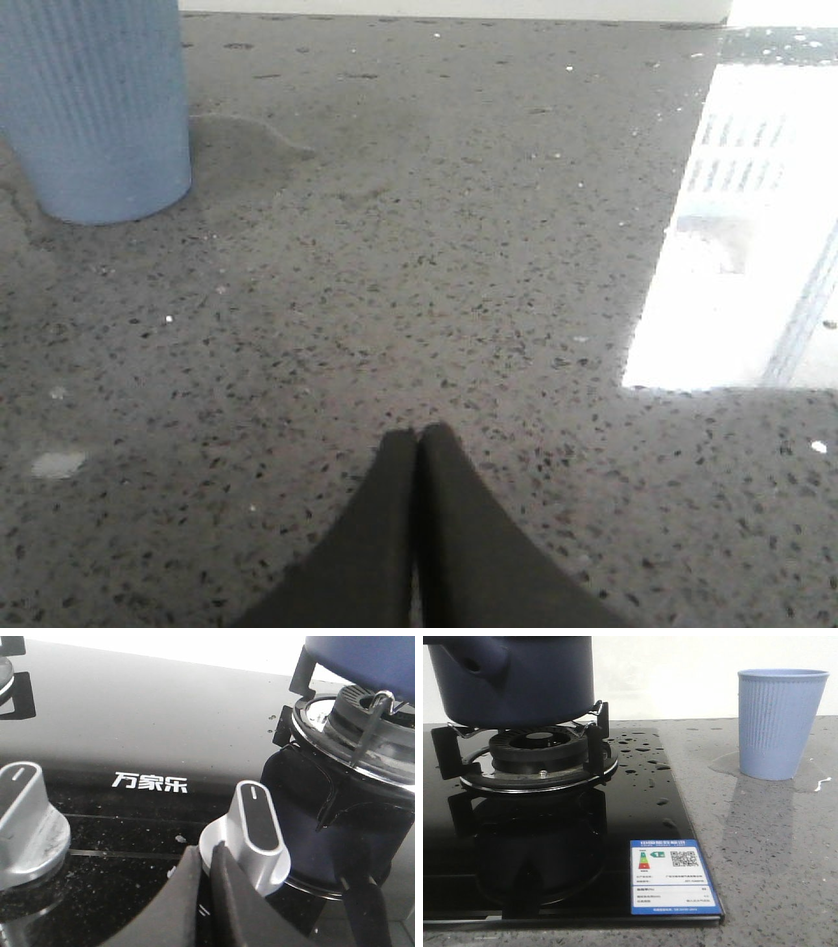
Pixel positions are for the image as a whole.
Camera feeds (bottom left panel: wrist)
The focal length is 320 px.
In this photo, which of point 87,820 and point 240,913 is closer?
point 240,913

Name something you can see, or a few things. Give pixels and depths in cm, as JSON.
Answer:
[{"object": "silver knob", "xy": [256, 833], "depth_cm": 12.1}]

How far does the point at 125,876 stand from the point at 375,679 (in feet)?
0.679

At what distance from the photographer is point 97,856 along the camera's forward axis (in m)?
0.161

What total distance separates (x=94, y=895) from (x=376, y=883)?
0.144m

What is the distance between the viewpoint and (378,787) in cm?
24.3

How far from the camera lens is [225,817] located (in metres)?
0.144

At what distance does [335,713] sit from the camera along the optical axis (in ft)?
0.958

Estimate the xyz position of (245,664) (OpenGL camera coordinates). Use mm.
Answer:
(63, 191, -538)

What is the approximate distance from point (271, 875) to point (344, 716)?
0.207 metres

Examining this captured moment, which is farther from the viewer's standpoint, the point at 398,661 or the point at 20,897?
the point at 398,661

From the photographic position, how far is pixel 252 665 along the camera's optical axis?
0.540 m

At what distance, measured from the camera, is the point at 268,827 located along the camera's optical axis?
0.125 meters

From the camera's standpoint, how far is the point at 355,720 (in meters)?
0.268

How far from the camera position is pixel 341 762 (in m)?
0.256

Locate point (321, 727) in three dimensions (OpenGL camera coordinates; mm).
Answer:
(108, 48, -303)

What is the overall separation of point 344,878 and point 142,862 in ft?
0.350

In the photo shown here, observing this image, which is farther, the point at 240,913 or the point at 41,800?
the point at 41,800
